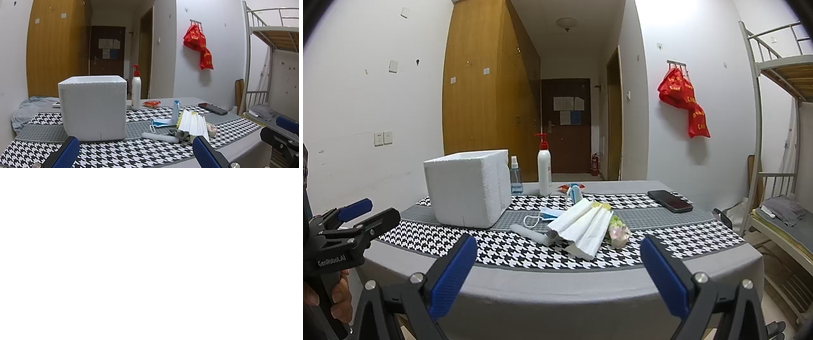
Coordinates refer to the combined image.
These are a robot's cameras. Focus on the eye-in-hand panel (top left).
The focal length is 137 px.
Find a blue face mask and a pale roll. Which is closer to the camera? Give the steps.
Blue face mask: pixel (162, 123), depth ≈ 45.6 cm
Pale roll: pixel (160, 137), depth ≈ 37.2 cm
Compare the depths: 37.2 < 45.6
Closer to the camera: pale roll
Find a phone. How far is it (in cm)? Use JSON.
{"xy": [212, 108], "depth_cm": 61.7}
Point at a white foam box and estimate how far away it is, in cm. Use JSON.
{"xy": [93, 108], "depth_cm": 32.7}
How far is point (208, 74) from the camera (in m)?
1.75
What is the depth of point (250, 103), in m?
1.47
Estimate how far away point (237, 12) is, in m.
1.65
